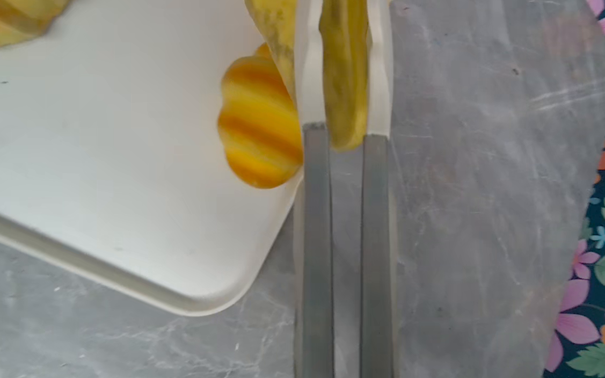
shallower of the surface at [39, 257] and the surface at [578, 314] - The surface at [39, 257].
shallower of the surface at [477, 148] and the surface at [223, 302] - The surface at [223, 302].
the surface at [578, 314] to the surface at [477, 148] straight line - 11.5 inches.
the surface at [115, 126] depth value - 8.6 inches.
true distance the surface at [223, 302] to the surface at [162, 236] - 2.1 inches.
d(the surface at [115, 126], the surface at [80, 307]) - 3.7 inches.
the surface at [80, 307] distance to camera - 8.2 inches.
